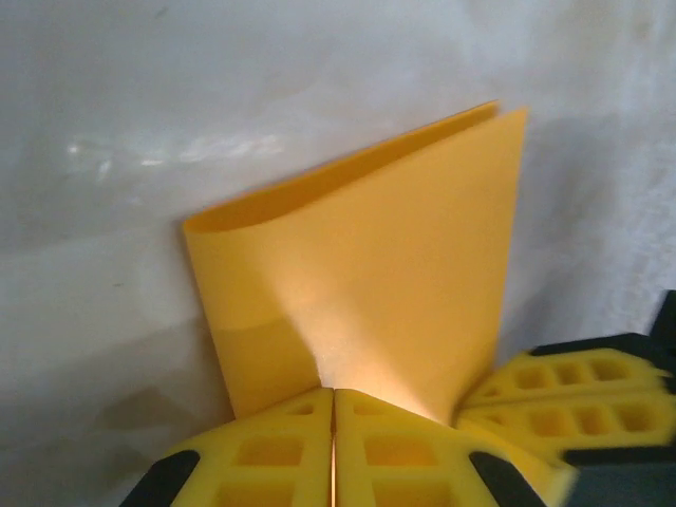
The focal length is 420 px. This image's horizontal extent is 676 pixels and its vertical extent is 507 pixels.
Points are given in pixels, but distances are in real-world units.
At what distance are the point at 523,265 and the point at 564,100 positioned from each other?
0.06 meters

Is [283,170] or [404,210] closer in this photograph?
[283,170]

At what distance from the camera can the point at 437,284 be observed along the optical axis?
11.5 cm

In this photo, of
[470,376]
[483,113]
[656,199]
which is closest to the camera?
[483,113]

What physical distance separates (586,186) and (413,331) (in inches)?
4.72

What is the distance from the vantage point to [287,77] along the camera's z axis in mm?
71

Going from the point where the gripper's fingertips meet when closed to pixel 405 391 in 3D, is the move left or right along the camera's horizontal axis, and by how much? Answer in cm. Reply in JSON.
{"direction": "right", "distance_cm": 2.0}

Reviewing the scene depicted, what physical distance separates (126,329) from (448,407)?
0.366ft

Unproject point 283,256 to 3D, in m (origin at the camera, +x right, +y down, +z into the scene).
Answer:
(-0.009, 0.000, 0.076)

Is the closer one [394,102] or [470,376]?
[394,102]

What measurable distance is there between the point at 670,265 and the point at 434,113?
1.228 feet

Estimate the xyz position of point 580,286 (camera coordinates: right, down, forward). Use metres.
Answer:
(0.125, 0.015, 0.206)

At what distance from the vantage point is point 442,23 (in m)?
0.09

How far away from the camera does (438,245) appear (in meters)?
0.11

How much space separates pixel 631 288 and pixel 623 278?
0.095ft

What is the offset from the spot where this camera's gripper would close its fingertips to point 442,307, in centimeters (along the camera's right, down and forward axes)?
(3.1, -2.0, 2.6)

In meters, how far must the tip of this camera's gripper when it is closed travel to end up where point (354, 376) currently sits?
0.01

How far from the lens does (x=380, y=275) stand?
9.7cm

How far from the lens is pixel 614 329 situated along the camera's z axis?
276mm

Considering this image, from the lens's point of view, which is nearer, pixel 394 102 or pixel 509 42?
pixel 394 102

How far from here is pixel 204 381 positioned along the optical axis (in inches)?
2.95

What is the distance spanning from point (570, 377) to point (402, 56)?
0.390 ft

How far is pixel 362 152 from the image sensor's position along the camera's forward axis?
86 millimetres

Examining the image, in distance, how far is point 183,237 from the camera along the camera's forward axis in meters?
0.07

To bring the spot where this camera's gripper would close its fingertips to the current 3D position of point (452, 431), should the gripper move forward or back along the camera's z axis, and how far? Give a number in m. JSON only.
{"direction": "back", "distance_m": 0.022}

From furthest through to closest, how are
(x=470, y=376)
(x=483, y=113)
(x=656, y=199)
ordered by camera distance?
(x=656, y=199) → (x=470, y=376) → (x=483, y=113)

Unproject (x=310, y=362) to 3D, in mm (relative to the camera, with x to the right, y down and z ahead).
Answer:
(-4, 22, 88)
